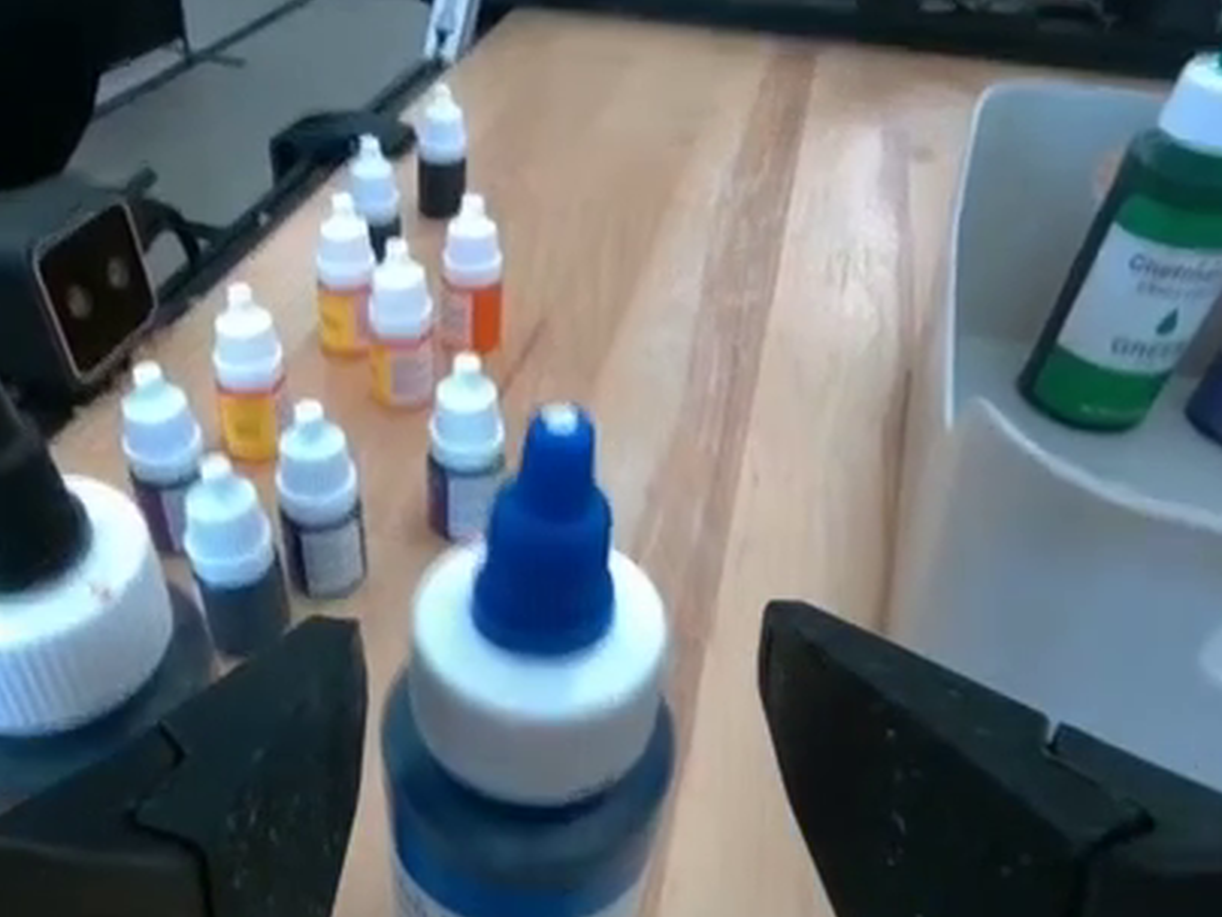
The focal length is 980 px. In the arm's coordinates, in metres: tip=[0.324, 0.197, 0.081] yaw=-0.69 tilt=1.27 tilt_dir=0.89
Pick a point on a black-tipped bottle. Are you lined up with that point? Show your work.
Black-tipped bottle: pixel (19, 576)
Going straight down, the gripper lands at: (568, 637)
Offset right in the image ≈ -0.058 m
Offset up in the image ≈ -0.002 m
Image right, in the arm's axes = (cos(yaw), sin(yaw)) = (cos(-0.69), sin(-0.69)) = (0.771, -0.637)
Image up, in the arm's axes = (-sin(yaw), cos(yaw)) = (0.637, 0.771)
Move = offset right * image right + offset up * image up = -0.058 * (0.771, -0.637) + (-0.002) * (0.637, 0.771) = (-0.046, 0.035) m
Goal = tip + move = (0.324, 0.197) + (-0.046, 0.035) = (0.278, 0.232) m
Distance to move = sqrt((-0.046)^2 + 0.035^2) = 0.058 m
Lined up (within 0.02 m)? 0.058 >= 0.02, so no
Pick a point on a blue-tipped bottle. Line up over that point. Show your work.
Blue-tipped bottle: pixel (530, 676)
Going straight down, the gripper lands at: (568, 637)
Offset right in the image ≈ -0.005 m
Offset up in the image ≈ -0.012 m
Image right, in the arm's axes = (cos(yaw), sin(yaw)) = (cos(-0.69), sin(-0.69)) = (0.771, -0.637)
Image up, in the arm's axes = (-sin(yaw), cos(yaw)) = (0.637, 0.771)
Move = offset right * image right + offset up * image up = -0.005 * (0.771, -0.637) + (-0.012) * (0.637, 0.771) = (-0.011, -0.006) m
Goal = tip + move = (0.324, 0.197) + (-0.011, -0.006) = (0.313, 0.191) m
Distance to move = sqrt((-0.011)^2 + (-0.006)^2) = 0.013 m
Lined up already (within 0.02 m)? 0.013 < 0.02, so yes
